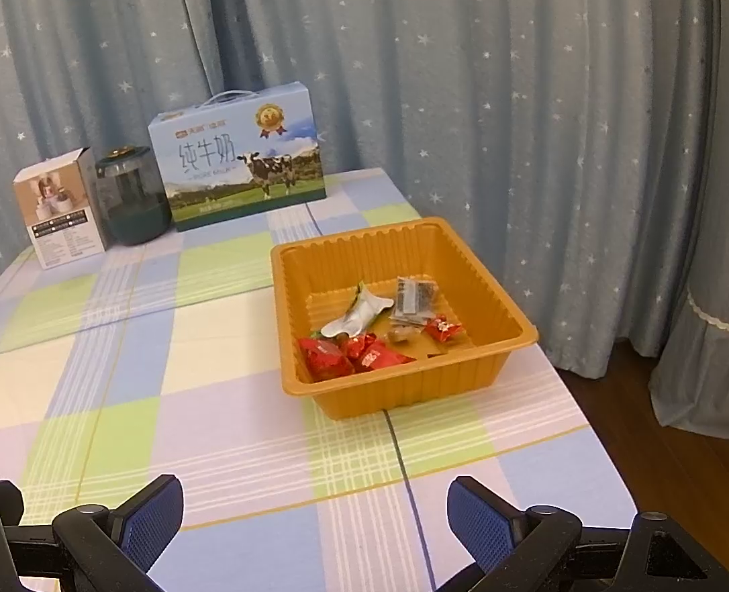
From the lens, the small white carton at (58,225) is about 0.787 meters away.
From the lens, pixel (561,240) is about 1.340 meters away.
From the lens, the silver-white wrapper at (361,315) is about 0.538 meters away.
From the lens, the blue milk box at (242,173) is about 0.842 meters away.
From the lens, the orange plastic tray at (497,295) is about 0.469 meters away.
